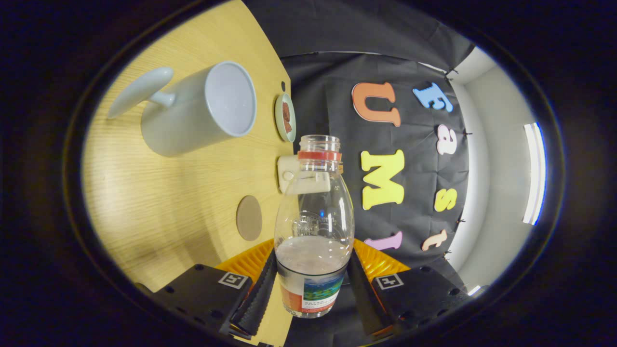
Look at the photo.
### camera to pixel (318,174) distance pls
A: 7.2 inches
B: 4.1 inches
C: 12.6 inches
D: 2.4 inches
B

### distance from camera to the round brown coaster seen at (249,218)?
A: 10.4 inches
B: 30.7 inches
C: 17.9 inches
D: 6.1 inches
A

### Let me know whether the pale block seen at (288,173) is farther from the camera than 20 inches.
A: No
B: Yes
A

